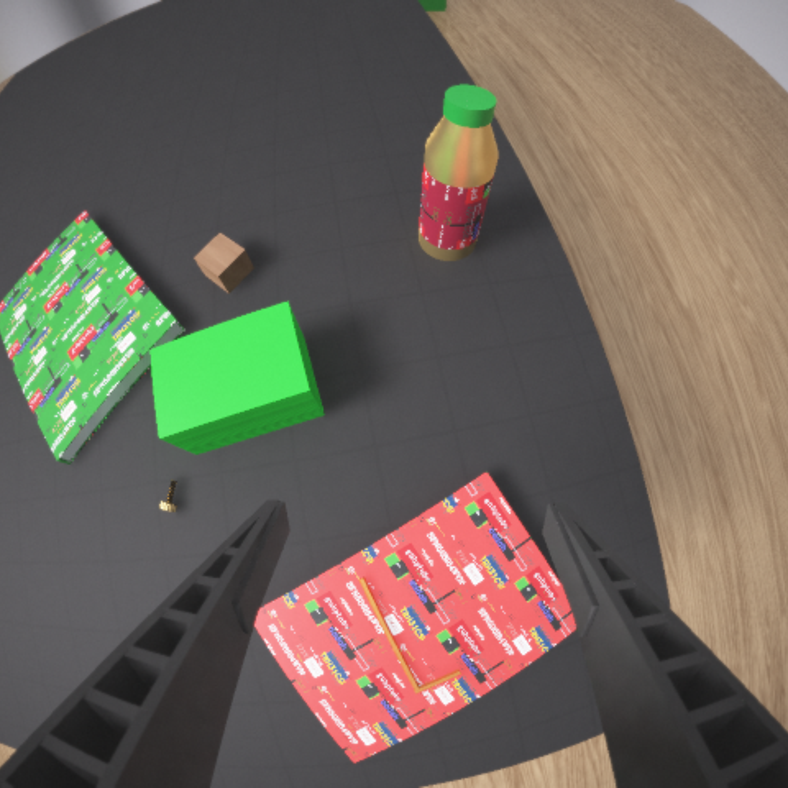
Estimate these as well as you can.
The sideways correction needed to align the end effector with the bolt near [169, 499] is 6.6 in left.
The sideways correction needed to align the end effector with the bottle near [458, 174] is 1.0 in right.
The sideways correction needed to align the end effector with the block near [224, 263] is 5.8 in left.
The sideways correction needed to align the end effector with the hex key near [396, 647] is 0.5 in left.
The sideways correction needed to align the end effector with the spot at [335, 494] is 2.1 in left.
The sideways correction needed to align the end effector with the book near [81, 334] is 11.1 in left.
